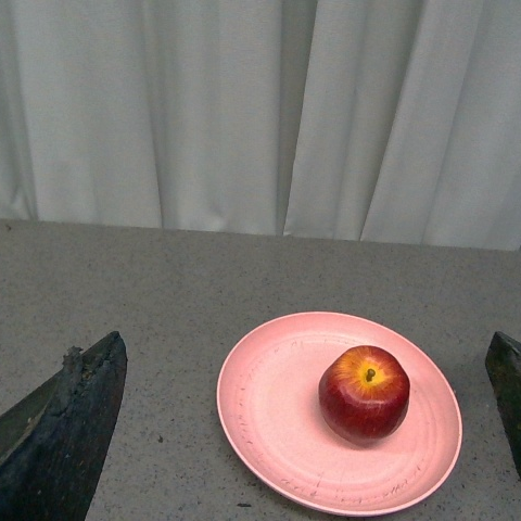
**In which direction and by how much should the end effector translate sideways to align with the apple at (x=365, y=385)?**
right by 7.7 centimeters

**What distance is the plate at (x=274, y=423) from the camera at?**
approx. 40.4 centimeters

**Need the vertical delta between the gripper's pointing axis and the apple at (x=365, y=385) in tool coordinates.**
down by 20.0 centimeters

**How far ahead of the fingertips, along the approach axis, is the apple at (x=365, y=385)?**
approx. 18.5 centimeters

